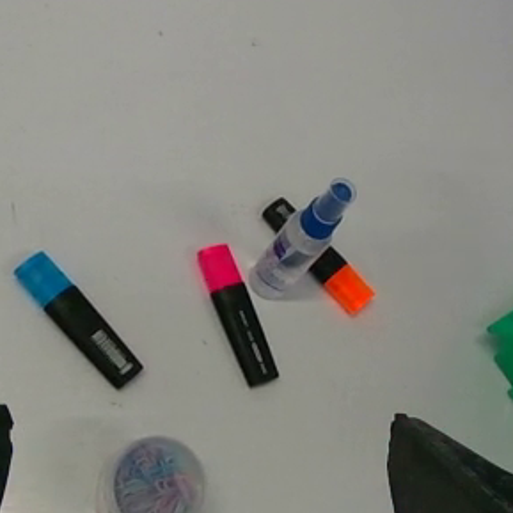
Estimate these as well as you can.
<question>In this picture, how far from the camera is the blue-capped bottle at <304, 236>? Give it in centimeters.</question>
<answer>44.0</answer>
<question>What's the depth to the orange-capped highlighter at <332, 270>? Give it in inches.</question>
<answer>20.7</answer>
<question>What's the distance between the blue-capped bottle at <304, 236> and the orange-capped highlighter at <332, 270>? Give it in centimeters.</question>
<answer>9.1</answer>
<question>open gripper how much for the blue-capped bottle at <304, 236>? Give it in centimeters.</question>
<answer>3.0</answer>
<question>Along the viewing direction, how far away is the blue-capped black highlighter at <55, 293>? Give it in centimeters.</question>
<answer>45.5</answer>
